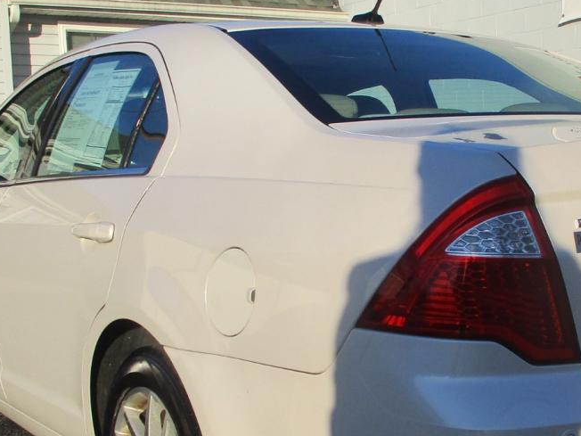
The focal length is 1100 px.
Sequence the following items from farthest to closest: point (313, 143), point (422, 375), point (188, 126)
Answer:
point (188, 126)
point (313, 143)
point (422, 375)

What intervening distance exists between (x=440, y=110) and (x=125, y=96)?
1.09 meters

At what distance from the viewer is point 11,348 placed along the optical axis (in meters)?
3.87

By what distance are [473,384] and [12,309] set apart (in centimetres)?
217

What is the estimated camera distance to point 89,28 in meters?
14.3

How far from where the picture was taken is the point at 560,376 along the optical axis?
82.8 inches

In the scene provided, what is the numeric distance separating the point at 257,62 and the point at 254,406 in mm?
1017

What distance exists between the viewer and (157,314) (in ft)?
9.07

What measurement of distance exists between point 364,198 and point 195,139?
0.82 metres

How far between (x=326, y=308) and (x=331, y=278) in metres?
0.06

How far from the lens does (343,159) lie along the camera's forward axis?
245 centimetres

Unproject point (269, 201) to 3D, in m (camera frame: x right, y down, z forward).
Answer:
(-0.05, -0.04, 2.54)

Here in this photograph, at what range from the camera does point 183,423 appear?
2643mm

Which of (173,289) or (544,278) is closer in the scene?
(544,278)

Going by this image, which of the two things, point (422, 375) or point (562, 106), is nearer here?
point (422, 375)

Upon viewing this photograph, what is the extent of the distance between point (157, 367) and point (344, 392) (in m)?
0.70

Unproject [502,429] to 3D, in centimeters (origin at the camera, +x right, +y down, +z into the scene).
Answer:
(40, 40, 202)

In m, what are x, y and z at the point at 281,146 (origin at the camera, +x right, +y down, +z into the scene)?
(-0.02, -0.17, 2.67)

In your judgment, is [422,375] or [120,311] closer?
[422,375]

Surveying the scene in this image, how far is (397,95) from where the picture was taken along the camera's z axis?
3023 millimetres

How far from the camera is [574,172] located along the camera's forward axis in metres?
2.21

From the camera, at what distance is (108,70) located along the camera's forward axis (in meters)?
3.73

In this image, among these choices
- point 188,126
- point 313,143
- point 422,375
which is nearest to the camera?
point 422,375
